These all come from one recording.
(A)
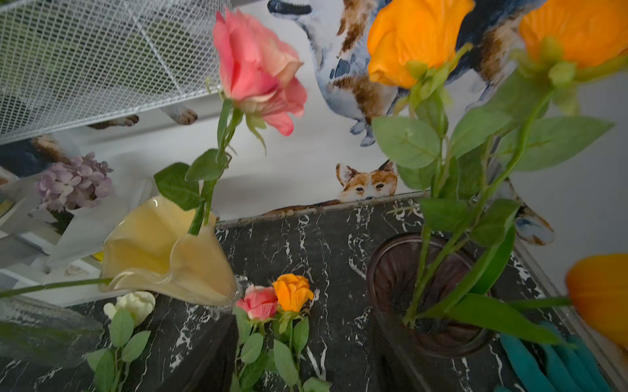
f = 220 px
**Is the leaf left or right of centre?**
left

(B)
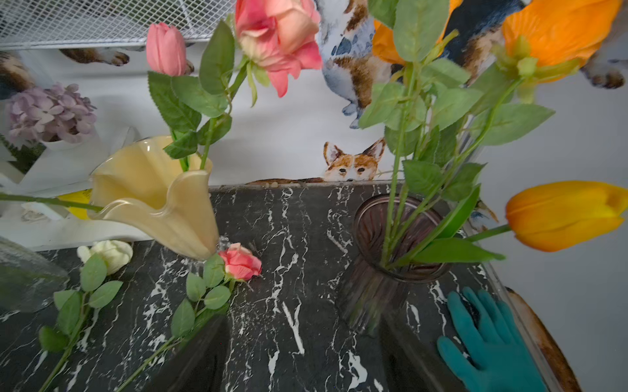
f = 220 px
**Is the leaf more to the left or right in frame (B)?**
left

